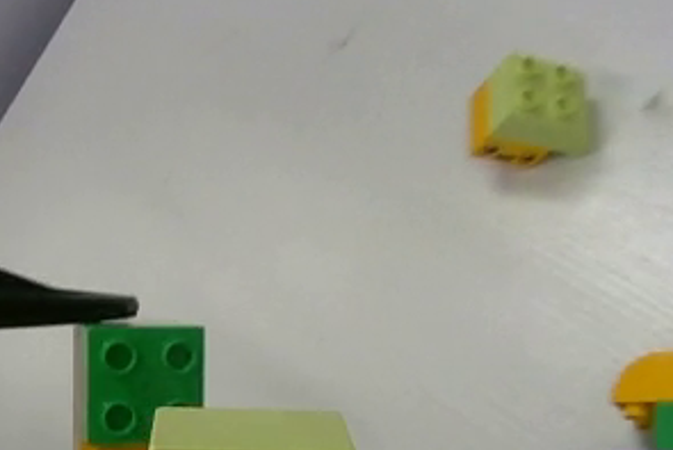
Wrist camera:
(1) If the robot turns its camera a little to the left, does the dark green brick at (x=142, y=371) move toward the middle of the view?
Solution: yes
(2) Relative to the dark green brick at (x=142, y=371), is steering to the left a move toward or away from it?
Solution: toward
